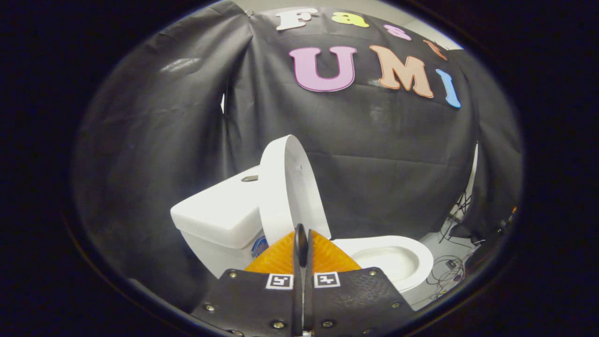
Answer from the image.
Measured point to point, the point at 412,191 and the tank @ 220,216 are 829 millimeters apart.
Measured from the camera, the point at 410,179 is 640 millimeters away.
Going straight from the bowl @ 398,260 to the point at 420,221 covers 471 millimeters.
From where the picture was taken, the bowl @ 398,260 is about 392 millimeters away.
